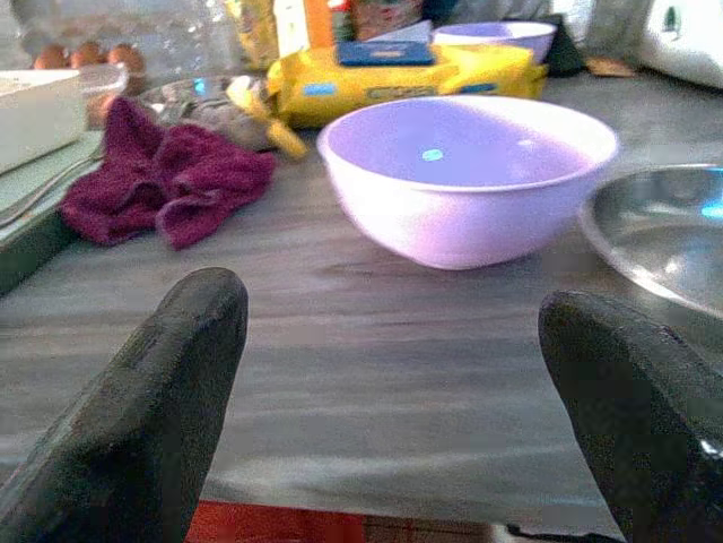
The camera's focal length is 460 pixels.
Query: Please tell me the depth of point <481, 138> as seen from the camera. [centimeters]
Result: Around 27.8 centimeters.
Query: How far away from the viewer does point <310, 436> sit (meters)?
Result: Around 0.167 meters.
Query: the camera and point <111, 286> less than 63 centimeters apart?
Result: Yep.
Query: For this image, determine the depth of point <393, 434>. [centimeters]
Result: Around 16.5 centimeters.
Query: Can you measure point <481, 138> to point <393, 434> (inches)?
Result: Around 7.4 inches.
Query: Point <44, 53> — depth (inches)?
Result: Around 24.1 inches.
